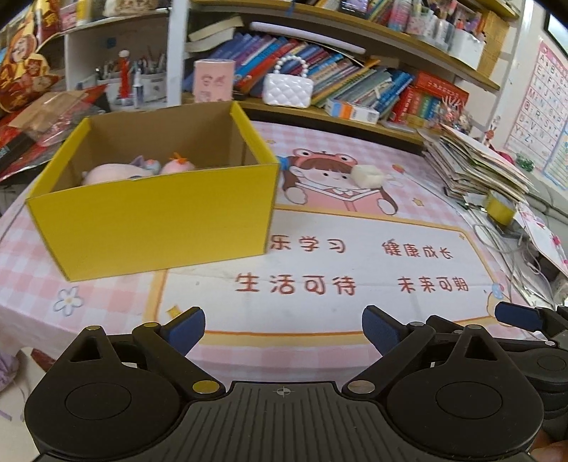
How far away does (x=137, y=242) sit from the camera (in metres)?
0.23

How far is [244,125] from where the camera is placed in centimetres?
31.1

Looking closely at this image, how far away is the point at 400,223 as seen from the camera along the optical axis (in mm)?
417

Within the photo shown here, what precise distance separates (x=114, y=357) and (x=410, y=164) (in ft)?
2.37

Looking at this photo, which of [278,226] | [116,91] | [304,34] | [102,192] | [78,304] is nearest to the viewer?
[102,192]

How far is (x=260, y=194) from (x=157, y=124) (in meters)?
0.24

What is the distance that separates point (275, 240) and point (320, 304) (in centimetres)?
10.3

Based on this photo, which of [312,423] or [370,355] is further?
[370,355]

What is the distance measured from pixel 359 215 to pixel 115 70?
0.89 metres

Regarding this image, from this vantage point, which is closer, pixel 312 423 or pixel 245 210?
pixel 312 423

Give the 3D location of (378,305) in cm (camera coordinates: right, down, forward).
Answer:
(10.9, 6.9, 29.0)

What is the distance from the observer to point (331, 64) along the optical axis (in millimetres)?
601

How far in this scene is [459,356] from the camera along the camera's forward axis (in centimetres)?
6.5

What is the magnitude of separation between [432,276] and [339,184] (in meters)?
0.23

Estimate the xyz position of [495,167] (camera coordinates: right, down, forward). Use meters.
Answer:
(0.517, -0.192, 0.478)

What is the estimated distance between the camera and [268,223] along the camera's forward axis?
0.28 m

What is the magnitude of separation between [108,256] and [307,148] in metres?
0.46

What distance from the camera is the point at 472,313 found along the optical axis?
0.986 feet

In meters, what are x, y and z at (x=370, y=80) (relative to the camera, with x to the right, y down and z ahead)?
(0.249, -0.482, 0.636)

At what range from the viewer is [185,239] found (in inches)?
9.92

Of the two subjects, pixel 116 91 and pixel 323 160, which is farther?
pixel 116 91

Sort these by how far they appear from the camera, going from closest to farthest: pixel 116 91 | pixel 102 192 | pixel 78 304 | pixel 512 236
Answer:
1. pixel 102 192
2. pixel 78 304
3. pixel 512 236
4. pixel 116 91

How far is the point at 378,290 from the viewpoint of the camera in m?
0.30
